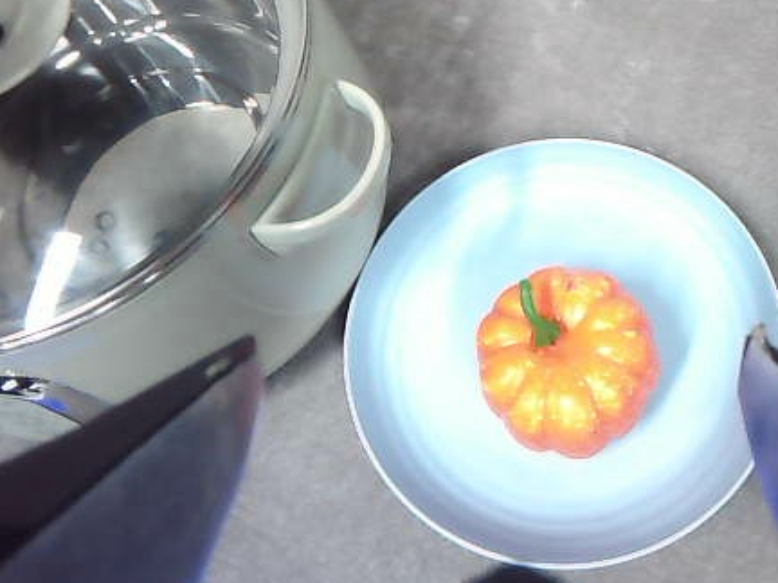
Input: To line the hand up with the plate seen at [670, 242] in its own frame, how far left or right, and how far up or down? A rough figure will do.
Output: right by 8 cm; down by 9 cm
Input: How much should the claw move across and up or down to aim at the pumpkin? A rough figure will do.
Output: right by 3 cm; down by 11 cm
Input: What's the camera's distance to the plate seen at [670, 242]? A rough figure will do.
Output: 40 cm
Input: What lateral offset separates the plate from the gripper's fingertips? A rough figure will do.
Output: right by 8 cm
